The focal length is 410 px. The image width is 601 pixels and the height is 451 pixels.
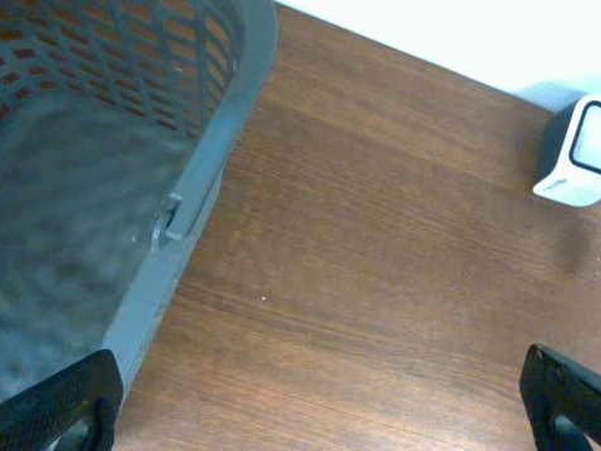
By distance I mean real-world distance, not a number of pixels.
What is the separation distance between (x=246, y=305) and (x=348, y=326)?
124 mm

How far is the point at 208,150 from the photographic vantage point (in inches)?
8.37

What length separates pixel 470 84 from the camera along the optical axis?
0.580 meters

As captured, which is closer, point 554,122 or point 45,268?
point 45,268

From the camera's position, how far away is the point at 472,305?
1.662 feet

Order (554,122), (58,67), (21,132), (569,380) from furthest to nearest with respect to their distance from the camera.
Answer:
(554,122) > (21,132) > (58,67) > (569,380)

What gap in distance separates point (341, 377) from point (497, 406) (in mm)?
200

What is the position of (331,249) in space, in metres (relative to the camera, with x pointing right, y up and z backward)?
(0.038, -0.030, -0.500)

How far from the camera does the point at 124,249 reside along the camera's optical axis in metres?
0.463

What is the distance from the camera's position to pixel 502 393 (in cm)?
48.6

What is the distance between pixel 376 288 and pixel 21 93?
1.520ft

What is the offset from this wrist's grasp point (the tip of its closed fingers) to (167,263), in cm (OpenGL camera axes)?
(-6.9, 1.5, -10.7)

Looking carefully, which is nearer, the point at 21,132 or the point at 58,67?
the point at 58,67

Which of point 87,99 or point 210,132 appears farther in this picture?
point 87,99

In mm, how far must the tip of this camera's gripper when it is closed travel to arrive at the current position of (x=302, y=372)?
393

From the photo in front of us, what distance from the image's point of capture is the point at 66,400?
0.258 ft

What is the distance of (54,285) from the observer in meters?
0.446

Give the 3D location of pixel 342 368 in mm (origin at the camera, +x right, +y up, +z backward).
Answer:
(49, -167, -470)

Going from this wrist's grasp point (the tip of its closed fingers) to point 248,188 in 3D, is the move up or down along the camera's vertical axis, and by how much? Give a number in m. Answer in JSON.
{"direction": "up", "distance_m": 0.079}

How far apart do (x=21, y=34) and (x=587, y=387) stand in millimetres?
497

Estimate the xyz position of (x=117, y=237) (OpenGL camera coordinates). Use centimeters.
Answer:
(-20.4, -1.3, -46.4)

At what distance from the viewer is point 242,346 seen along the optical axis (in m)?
0.463

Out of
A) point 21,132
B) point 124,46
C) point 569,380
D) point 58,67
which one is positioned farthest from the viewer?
point 21,132

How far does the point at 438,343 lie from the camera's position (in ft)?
1.609

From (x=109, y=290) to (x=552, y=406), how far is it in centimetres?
45.3

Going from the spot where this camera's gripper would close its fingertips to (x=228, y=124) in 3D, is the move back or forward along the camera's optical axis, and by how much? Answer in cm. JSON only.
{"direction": "forward", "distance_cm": 12.4}

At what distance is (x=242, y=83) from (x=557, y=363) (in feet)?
0.656
